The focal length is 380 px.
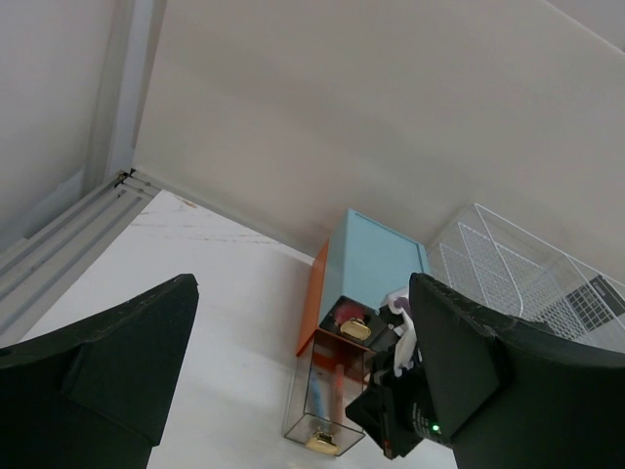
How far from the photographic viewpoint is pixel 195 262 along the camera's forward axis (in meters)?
0.617

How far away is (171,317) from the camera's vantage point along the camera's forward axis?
123 mm

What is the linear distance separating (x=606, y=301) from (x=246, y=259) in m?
0.642

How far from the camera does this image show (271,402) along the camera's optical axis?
0.495 m

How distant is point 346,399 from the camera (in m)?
0.548

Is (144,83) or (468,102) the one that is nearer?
(468,102)

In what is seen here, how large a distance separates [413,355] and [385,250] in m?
0.278

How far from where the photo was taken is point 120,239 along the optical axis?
22.87 inches

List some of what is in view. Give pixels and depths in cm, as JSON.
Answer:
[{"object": "teal box", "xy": [376, 265], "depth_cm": 57.9}]

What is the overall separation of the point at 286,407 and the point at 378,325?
6.37 inches

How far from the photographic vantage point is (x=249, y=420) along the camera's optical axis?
1.519 feet

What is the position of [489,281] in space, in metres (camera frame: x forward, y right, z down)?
(0.780, 0.358, 0.086)

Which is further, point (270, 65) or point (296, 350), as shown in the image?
point (270, 65)

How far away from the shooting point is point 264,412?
18.87 inches

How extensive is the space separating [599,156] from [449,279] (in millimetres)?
320

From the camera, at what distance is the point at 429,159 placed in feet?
2.203

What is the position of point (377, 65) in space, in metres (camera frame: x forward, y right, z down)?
(0.597, 0.098, -0.273)

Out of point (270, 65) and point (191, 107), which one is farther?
point (191, 107)
